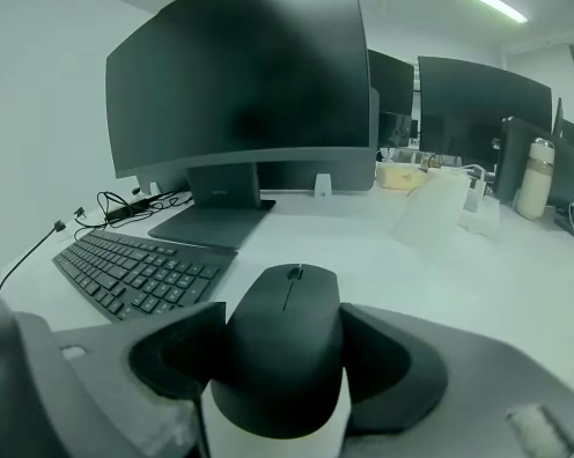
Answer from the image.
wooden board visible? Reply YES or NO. NO
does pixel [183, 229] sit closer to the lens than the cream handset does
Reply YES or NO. no cream handset in this image
